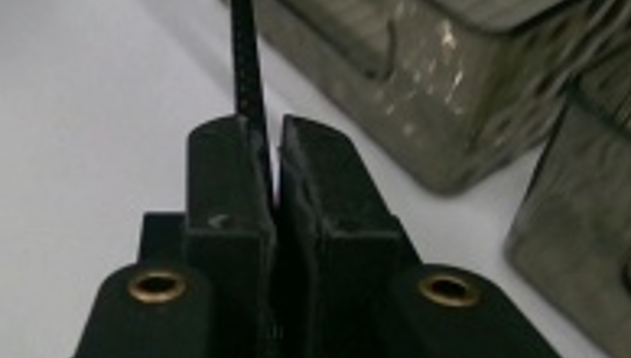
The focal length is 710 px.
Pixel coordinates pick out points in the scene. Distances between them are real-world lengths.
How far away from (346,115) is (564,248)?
0.094 metres

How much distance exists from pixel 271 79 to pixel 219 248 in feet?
0.732

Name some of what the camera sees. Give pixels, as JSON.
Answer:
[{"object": "black chopstick", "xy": [242, 8]}]

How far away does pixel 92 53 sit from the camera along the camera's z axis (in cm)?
29.6

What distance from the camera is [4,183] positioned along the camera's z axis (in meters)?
0.251

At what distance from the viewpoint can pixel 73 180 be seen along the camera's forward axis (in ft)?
0.831

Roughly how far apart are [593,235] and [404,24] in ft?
0.260

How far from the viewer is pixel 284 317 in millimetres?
85

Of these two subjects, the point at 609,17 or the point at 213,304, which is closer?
the point at 213,304

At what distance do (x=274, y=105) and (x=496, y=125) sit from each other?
85mm

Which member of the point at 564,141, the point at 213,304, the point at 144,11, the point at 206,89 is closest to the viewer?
the point at 213,304

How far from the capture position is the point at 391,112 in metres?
0.252

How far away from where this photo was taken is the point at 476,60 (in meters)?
0.210

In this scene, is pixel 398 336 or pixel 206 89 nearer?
pixel 398 336

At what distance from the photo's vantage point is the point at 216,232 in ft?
0.239

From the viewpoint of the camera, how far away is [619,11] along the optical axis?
9.18 inches

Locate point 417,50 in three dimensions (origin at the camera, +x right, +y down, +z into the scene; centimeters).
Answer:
(3.1, -4.0, 22.5)

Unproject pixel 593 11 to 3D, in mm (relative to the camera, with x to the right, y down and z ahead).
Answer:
(80, -50, 221)
